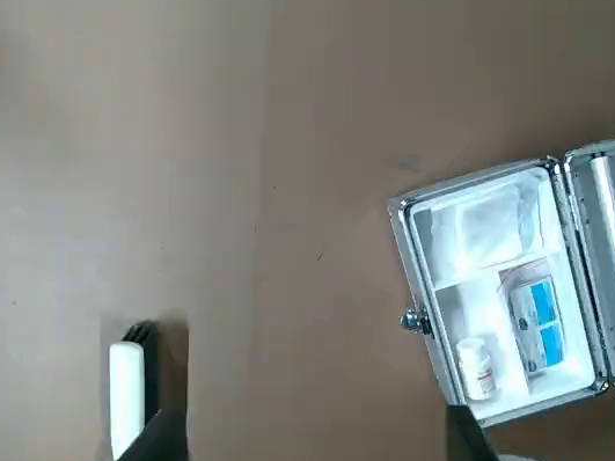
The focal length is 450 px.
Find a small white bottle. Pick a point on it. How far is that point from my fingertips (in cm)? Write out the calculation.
Where the fingertips would meet: pixel (319, 410), depth ≈ 15.6 cm
Small white bottle: pixel (475, 361), depth ≈ 46.3 cm
Forward = object depth − fingertip depth = 46.3 − 15.6 = 30.7 cm
Right of the fingertips ≈ 14.4 cm
Down from the fingertips ≈ 5.8 cm
Distance = √(forward² + right² + down²) = √(30.7² + 14.4² + 5.8²) = 34.4 cm
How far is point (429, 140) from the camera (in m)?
0.537
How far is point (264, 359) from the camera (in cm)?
56.8
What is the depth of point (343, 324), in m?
0.564
